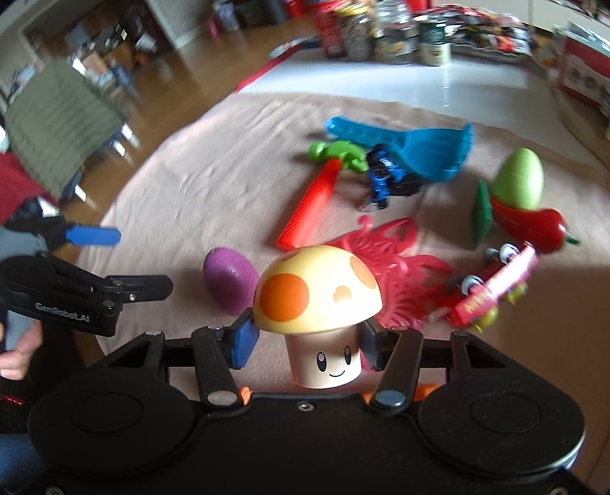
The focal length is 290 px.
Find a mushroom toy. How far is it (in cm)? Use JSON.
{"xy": [314, 294], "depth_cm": 10.4}
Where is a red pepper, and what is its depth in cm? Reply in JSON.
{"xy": [543, 229], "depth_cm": 17.9}
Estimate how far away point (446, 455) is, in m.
0.037
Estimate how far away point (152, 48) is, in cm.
314.8
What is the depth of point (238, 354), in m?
0.098
